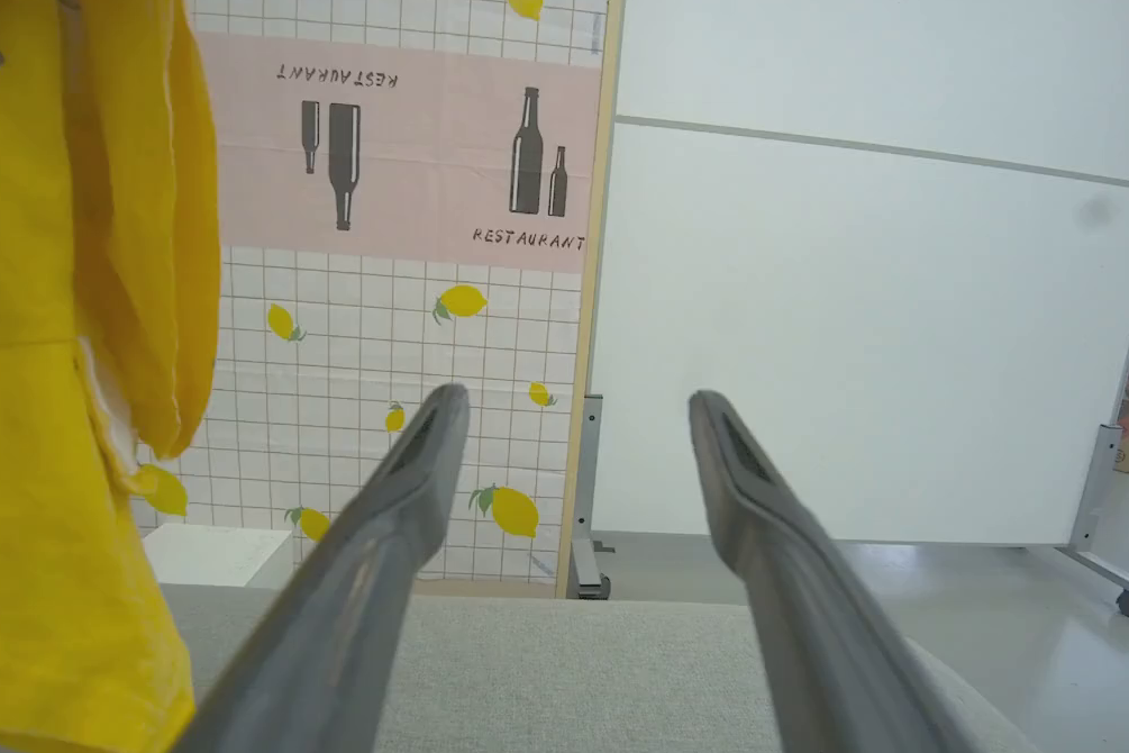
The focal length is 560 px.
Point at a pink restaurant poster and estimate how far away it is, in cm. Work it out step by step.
Location: (402, 162)
Edge pixels: (383, 256), (400, 49)
Size in pixels = sqrt((400 - 383)^2 + (256 - 49)^2) = 208 px
Physical size: about 29.8 cm
Depth = focal length * physical size / size in pixels = 560 * 29.8 / 208 = 80.2 cm
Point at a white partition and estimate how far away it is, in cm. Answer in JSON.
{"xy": [883, 320], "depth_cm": 107.8}
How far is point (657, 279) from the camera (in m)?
1.046
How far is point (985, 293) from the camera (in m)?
1.074
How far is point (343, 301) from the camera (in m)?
0.853
